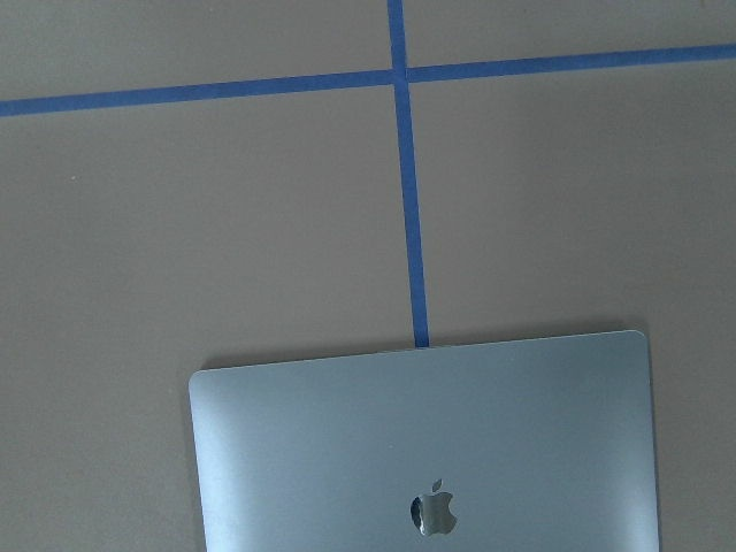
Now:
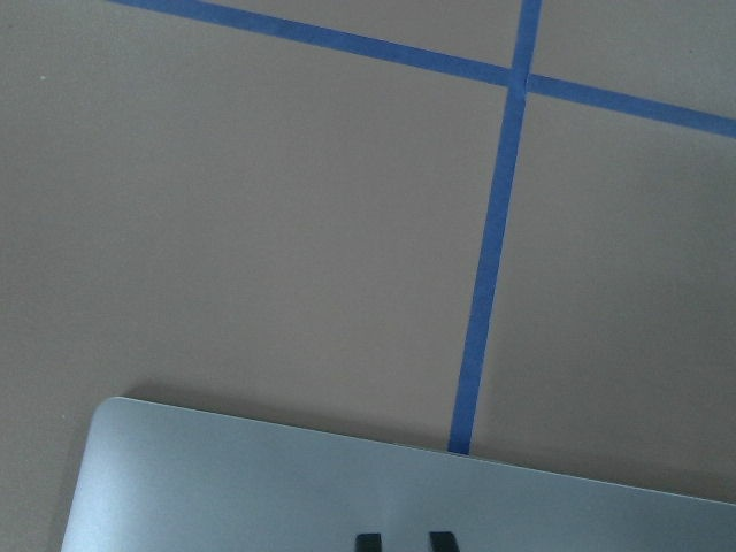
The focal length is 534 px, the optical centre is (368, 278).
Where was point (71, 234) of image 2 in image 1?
[132, 277]
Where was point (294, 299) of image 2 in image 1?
[289, 278]
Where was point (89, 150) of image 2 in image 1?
[122, 218]
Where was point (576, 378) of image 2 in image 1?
[490, 277]
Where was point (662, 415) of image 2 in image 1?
[554, 285]
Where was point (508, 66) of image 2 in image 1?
[390, 67]
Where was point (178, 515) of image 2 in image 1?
[259, 429]
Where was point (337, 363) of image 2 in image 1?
[329, 312]
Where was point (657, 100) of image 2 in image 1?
[506, 59]
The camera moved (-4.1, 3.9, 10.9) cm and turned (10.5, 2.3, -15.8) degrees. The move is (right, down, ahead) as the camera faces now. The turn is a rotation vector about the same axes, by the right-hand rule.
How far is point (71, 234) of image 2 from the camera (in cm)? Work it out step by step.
Match in image 1: (132, 277)
Lens distortion: small
With the camera's turn undone = (132, 277) rotated by (-10.5, -2.3, 15.8) degrees = (101, 306)
Shift in y = 306 − 234 = 72 px
Pixels from centre = 306 − 278 = 28 px
Depth = (focal length × move down − pixels from centre × move ahead) ÷ shift = (534 × 3.9 − 28 × 10.9) ÷ 72 = (2082.6 − 305.2) ÷ 72 = 1777.4 ÷ 72 = 24.7 cm
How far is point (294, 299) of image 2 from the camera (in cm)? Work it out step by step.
Match in image 1: (289, 278)
Lens distortion: small
With the camera's turn undone = (289, 278) rotated by (-10.5, -2.3, 15.8) degrees = (255, 351)
Shift in y = 351 − 299 = 52 px
Pixels from centre = 351 − 278 = 73 px
Depth = (focal length × move down − pixels from centre × move ahead) ÷ shift = (534 × 3.9 − 73 × 10.9) ÷ 52 = (2082.6 − 795.7) ÷ 52 = 1286.9 ÷ 52 = 24.7 cm
